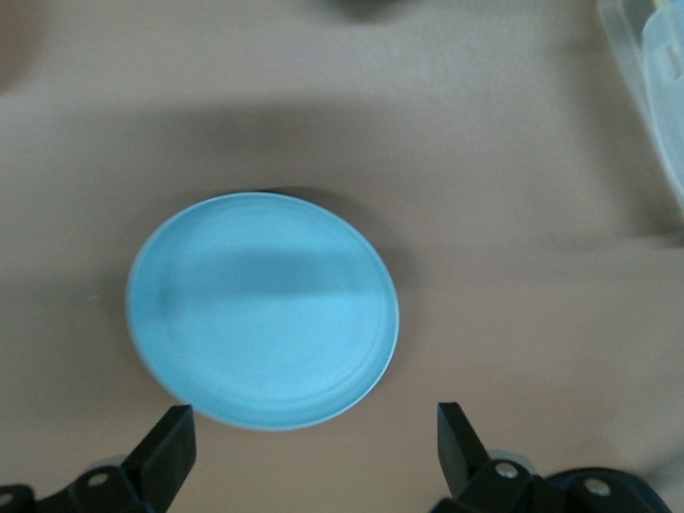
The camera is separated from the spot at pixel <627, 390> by 36.0 cm.
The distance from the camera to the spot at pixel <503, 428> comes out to 37.6 cm.
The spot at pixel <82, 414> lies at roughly 36.7 cm from the camera.
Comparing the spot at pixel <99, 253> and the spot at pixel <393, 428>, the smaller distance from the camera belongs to the spot at pixel <99, 253>.
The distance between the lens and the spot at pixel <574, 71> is 27.1 cm.
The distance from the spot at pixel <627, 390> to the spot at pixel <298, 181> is 33.6 cm.
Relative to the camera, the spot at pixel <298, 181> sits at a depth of 29.9 cm.
